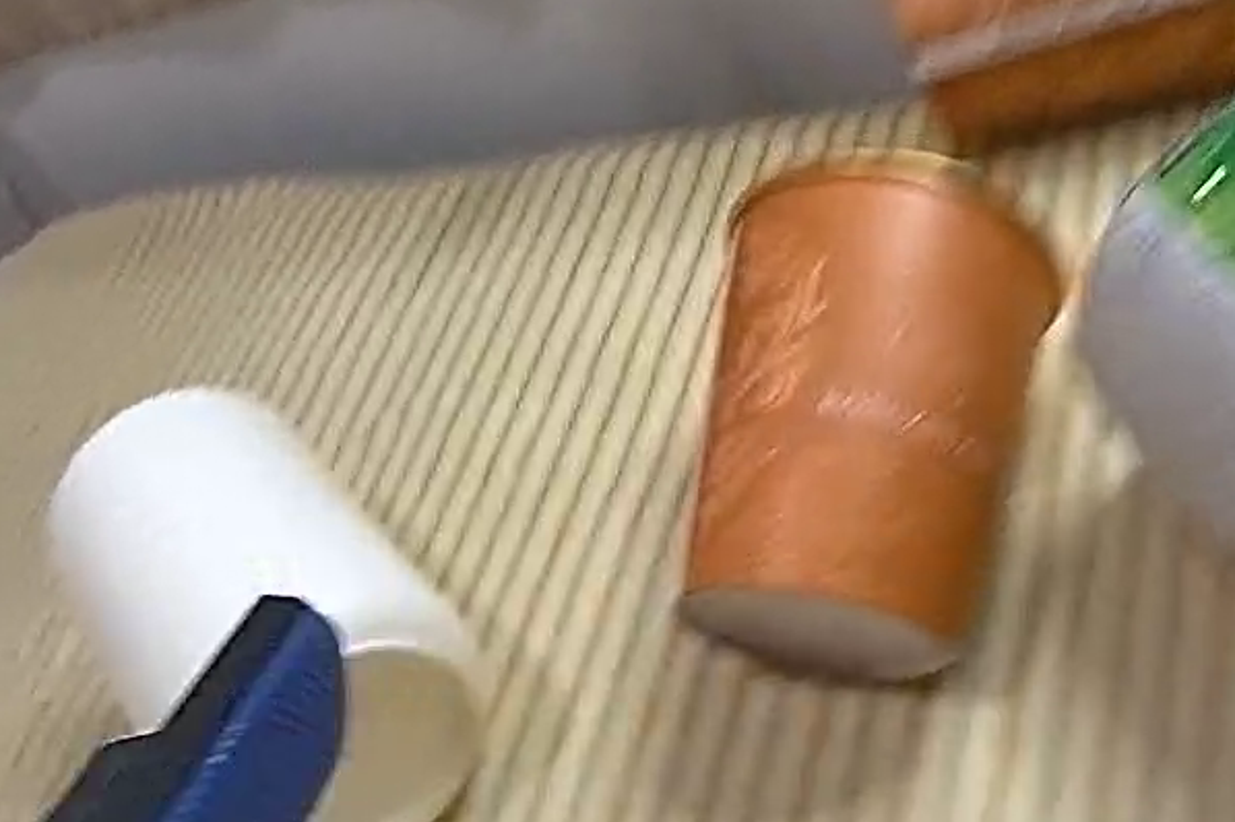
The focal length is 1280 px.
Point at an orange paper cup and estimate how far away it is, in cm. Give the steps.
Pixel: (864, 416)
Opposite edges: (708, 394), (1023, 437)
Size in pixels = sqrt((1023 - 708)**2 + (437 - 394)**2) = 318 px
True size ~ 5.9 cm
Depth = focal length * true size / size in pixels = 1280 * 5.9 / 318 = 23.7 cm
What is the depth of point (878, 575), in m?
0.21
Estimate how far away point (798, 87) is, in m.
0.42
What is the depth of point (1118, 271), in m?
0.21
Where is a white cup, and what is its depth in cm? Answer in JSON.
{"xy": [234, 560], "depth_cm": 22.2}
